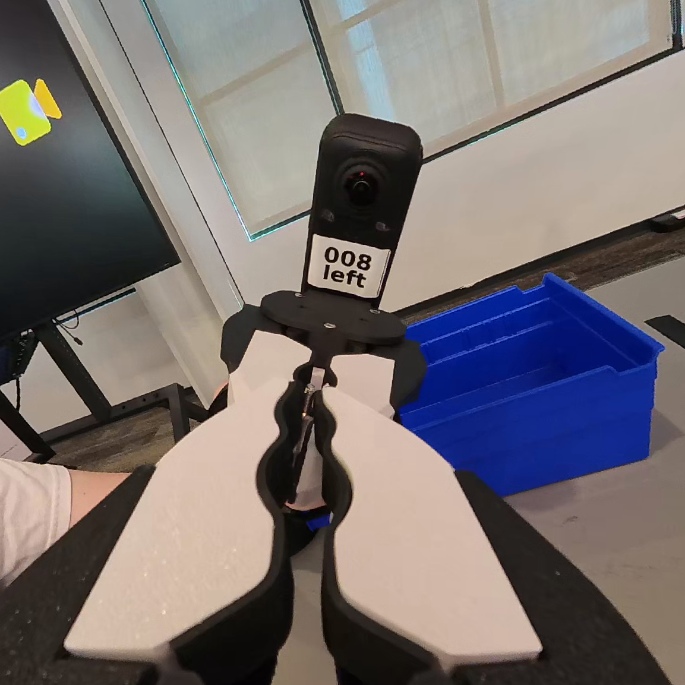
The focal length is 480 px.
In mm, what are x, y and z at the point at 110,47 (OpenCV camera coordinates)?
(-1102, -1315, 2431)

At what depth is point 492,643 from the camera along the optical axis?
2.33 inches

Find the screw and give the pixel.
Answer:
(308, 406)

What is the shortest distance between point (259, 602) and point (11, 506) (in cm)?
42.7

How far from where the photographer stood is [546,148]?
2751mm

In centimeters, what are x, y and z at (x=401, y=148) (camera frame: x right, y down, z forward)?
(2.2, -7.6, 22.0)

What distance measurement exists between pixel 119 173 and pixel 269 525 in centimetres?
169.7

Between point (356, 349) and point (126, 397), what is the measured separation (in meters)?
3.33

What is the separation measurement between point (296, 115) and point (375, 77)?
0.43 metres

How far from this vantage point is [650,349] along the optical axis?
35.6cm

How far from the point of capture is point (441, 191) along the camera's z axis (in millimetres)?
2818

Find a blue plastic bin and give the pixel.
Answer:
(541, 382)

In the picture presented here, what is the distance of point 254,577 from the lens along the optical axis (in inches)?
2.58

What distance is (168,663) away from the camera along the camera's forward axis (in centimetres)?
5.3

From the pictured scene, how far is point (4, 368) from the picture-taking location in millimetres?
1626

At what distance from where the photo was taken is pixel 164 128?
8.875ft
